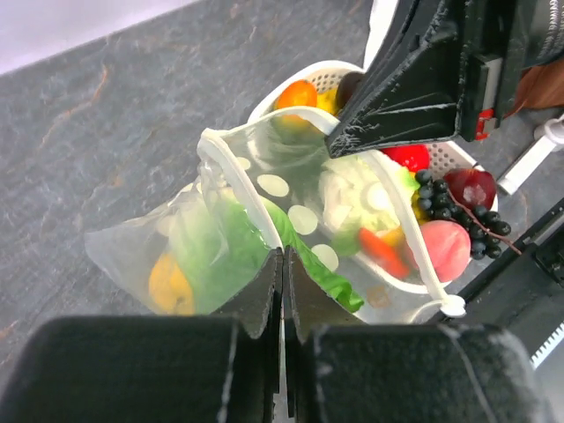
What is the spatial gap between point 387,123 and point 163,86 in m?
0.486

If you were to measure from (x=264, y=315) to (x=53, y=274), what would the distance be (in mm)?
495

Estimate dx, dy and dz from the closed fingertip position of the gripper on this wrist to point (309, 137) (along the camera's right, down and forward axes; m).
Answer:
(0.018, -0.072, 0.098)

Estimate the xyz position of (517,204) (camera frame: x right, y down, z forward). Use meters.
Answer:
(0.404, -0.014, 0.599)

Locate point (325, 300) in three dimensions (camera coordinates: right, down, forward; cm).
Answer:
(1.0, 2.3, 9.2)

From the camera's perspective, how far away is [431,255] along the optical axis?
0.398 meters

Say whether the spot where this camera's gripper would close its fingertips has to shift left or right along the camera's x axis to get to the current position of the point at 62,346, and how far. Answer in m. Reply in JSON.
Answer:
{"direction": "left", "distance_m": 0.019}

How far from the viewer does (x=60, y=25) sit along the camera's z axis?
22.06 inches

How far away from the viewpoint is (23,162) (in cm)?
50.7

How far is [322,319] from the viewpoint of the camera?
79 mm

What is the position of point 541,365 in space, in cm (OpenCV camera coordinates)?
(37.9, 22.7, 50.8)

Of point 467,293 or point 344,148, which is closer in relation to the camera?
point 344,148

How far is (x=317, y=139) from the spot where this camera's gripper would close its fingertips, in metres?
0.121

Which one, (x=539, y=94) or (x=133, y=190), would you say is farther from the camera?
(x=539, y=94)

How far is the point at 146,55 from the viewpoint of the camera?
1.972 feet

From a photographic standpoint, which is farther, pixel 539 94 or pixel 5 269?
pixel 539 94

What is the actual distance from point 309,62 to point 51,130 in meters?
0.451

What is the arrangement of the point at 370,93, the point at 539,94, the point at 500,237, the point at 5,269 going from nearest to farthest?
the point at 370,93
the point at 500,237
the point at 5,269
the point at 539,94

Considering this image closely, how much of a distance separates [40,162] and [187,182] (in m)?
0.219

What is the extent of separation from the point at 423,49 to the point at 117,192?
0.466 metres

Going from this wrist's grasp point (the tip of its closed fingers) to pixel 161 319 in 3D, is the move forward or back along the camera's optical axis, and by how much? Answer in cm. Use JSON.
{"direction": "back", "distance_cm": 11.5}

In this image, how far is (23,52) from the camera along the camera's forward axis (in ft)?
1.833

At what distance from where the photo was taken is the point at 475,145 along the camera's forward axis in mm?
630

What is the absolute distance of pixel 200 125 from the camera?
0.568 m

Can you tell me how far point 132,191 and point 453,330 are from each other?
0.543 m

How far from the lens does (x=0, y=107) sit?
531mm

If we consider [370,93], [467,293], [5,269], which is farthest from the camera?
[467,293]
